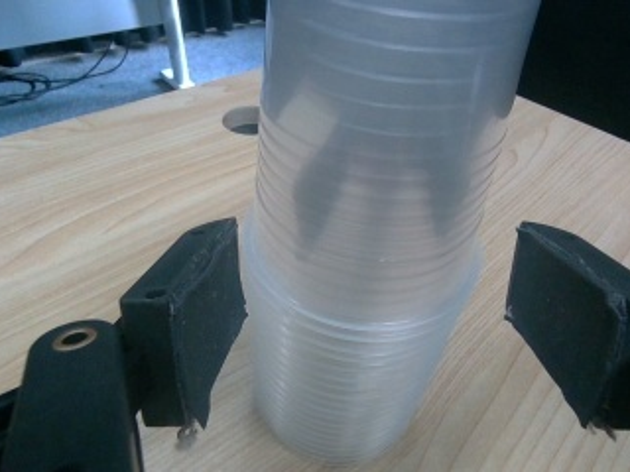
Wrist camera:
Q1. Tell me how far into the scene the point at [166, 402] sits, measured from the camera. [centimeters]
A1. 7.2

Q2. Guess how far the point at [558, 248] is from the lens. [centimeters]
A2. 8.5

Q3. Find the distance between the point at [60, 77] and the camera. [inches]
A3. 67.4

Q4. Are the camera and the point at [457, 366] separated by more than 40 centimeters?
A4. No.

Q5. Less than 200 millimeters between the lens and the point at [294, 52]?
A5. Yes.

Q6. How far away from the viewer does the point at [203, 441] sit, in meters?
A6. 0.170

